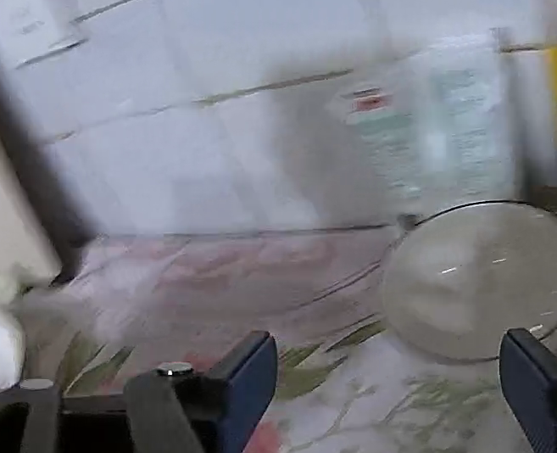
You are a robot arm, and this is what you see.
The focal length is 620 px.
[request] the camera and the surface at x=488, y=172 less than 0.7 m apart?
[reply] yes
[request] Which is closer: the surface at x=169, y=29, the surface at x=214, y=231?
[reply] the surface at x=169, y=29
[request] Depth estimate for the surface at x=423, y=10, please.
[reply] 0.376 m
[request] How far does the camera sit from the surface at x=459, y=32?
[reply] 0.379 m
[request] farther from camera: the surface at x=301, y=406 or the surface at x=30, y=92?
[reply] the surface at x=30, y=92
